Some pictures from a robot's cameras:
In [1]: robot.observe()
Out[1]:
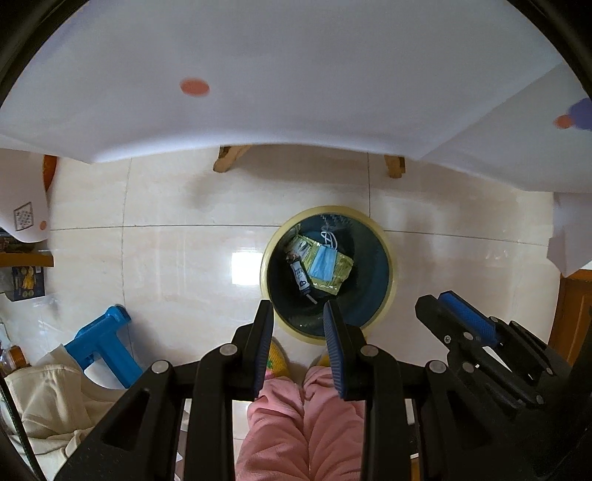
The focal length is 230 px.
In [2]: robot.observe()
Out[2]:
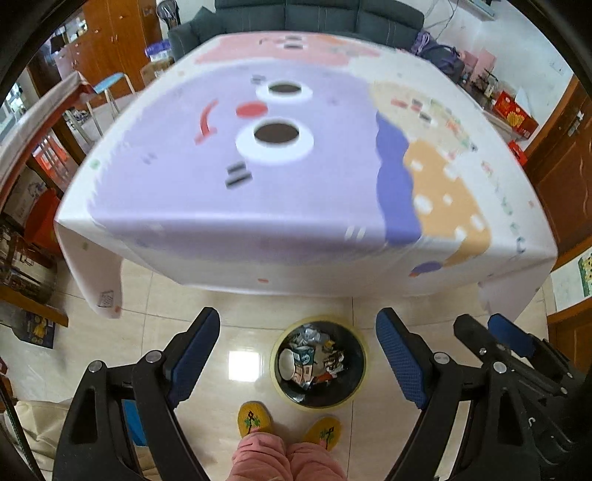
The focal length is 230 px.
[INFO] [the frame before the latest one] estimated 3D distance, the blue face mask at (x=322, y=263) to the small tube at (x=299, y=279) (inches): 2.8
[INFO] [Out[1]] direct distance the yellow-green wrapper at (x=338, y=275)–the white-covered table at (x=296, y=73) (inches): 21.0
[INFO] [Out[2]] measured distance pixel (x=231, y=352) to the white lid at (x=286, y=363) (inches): 9.0
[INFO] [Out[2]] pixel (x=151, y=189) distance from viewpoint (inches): 6.0
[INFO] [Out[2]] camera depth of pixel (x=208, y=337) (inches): 3.8
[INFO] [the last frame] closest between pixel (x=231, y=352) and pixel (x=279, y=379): pixel (x=279, y=379)
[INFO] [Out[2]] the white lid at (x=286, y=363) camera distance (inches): 22.5
